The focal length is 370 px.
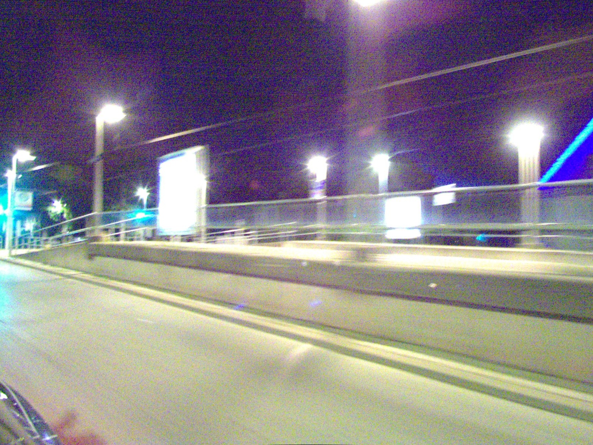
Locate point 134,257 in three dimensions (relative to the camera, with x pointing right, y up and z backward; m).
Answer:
(-4.14, -0.87, -9.69)

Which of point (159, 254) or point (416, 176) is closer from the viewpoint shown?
point (159, 254)

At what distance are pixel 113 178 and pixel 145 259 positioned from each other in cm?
4605

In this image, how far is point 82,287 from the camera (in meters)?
9.37

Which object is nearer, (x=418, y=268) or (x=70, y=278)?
(x=418, y=268)

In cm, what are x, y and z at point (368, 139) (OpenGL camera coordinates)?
(99, 110, -505)

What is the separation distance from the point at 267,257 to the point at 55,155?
236 feet

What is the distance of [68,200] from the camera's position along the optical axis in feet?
212

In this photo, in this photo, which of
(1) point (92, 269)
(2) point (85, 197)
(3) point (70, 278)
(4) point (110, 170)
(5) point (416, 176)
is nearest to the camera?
(3) point (70, 278)

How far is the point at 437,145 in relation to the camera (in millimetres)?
12950

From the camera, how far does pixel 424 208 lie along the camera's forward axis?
14.8 feet

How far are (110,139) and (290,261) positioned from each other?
55669 mm

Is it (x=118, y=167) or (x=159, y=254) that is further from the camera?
(x=118, y=167)

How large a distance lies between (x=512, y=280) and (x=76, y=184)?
66371mm

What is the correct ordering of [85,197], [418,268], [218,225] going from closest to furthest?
[418,268] → [218,225] → [85,197]

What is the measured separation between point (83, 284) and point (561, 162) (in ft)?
114

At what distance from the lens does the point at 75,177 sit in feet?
216

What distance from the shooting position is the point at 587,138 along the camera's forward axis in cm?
2872

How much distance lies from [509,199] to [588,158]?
10.7 metres

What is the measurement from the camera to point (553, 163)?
107ft

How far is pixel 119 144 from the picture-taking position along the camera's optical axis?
53.3 m

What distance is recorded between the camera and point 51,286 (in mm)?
9498

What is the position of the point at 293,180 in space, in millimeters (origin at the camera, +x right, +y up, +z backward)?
(-390, 6080, -54771)
